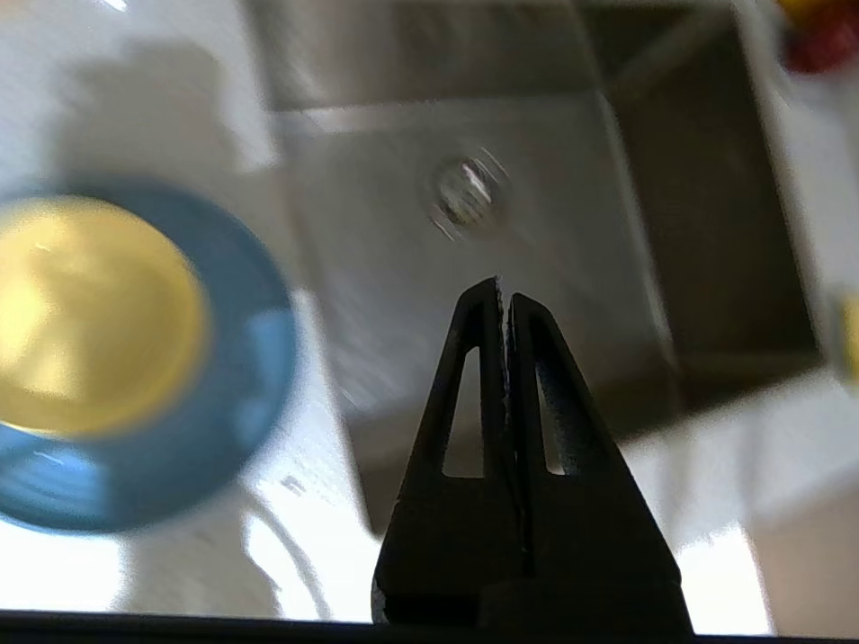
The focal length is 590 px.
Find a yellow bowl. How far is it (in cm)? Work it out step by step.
Pixel: (67, 305)
Opposite edges: (26, 430), (112, 205)
Apparent size = √((112 − 26)² + (430 − 205)²) = 241 px
Real size ≈ 12.2 cm
Distance = focal length × real size / apparent size = 590 × 12.2 / 241 = 29.9 cm
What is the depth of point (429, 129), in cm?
68.7
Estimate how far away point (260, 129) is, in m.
0.395
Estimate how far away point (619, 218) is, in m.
0.772
